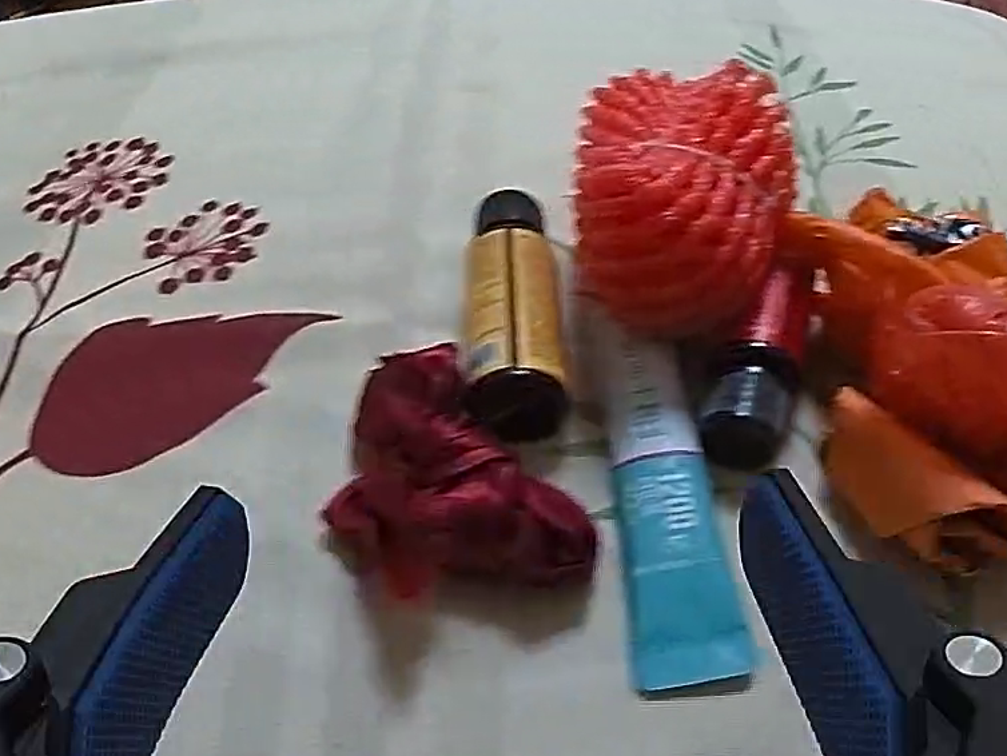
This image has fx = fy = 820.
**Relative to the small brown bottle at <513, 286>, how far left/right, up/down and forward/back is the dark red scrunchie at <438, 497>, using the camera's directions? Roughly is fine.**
15 mm to the left, 40 mm down, 39 mm back.

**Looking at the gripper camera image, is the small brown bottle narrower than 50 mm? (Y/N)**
Y.

